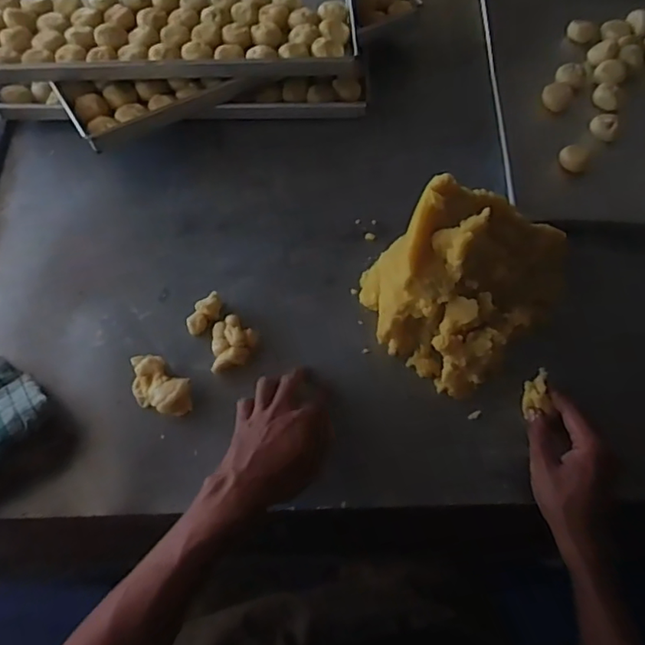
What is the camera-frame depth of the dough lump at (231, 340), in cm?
61.6
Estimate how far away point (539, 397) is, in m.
0.541
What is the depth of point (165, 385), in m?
0.575
